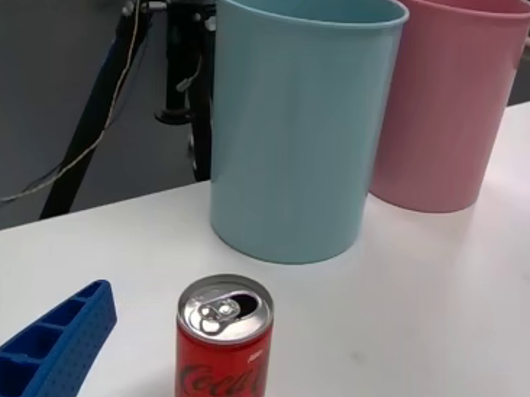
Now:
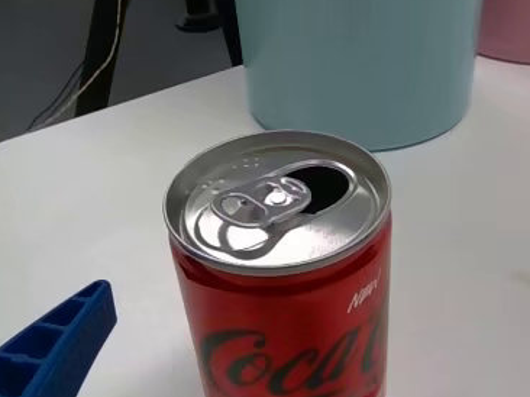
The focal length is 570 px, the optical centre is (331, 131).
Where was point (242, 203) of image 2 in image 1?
[210, 310]
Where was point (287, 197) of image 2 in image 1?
[229, 309]
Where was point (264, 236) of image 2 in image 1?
[217, 326]
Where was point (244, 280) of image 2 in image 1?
[206, 344]
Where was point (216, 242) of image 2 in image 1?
[197, 326]
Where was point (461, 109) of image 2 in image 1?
[350, 239]
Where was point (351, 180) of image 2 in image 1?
[258, 303]
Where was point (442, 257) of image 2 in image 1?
[314, 339]
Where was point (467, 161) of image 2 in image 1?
[346, 277]
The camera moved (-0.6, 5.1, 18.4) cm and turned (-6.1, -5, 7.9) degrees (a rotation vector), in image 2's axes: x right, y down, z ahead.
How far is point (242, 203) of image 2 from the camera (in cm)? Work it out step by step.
Match in image 1: (210, 310)
Lens distortion: small
Corrected for the turn = (210, 310) rotated by (6.1, 5, -7.9) degrees = (284, 254)
Parallax in y = 254 − 203 = 51 px
Pixels from centre = 254 − 131 = 123 px
Depth = (focal length × move down − pixels from centre × move ahead) / parallax = (570 × 5.1 − 123 × 18.4) / 51 = (2907 − 2263.2) / 51 = 643.8 / 51 = 12.6 cm
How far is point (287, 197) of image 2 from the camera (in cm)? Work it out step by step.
Match in image 1: (229, 309)
Lens distortion: small
Corrected for the turn = (229, 309) rotated by (6.1, 5, -7.9) degrees = (302, 251)
Parallax in y = 251 − 197 = 54 px
Pixels from centre = 251 − 131 = 120 px
Depth = (focal length × move down − pixels from centre × move ahead) / parallax = (570 × 5.1 − 120 × 18.4) / 54 = (2907 − 2208) / 54 = 699 / 54 = 12.9 cm
